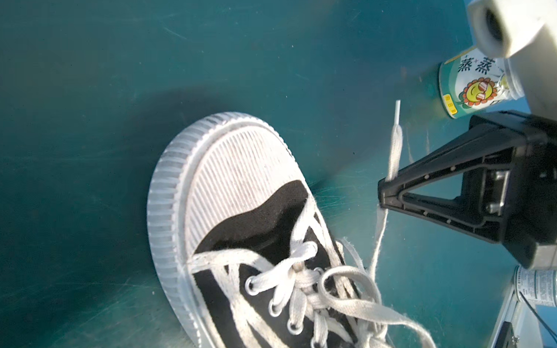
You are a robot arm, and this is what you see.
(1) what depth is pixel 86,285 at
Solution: about 11.3 centimetres
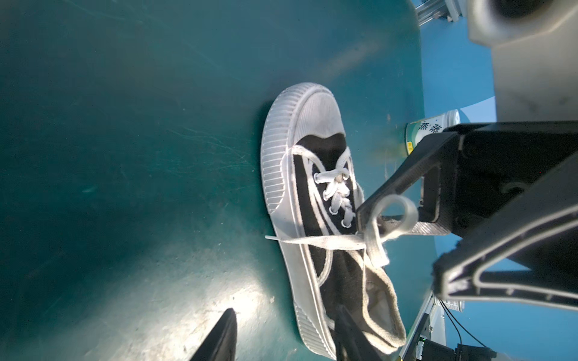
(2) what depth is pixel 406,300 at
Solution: about 43.5 centimetres
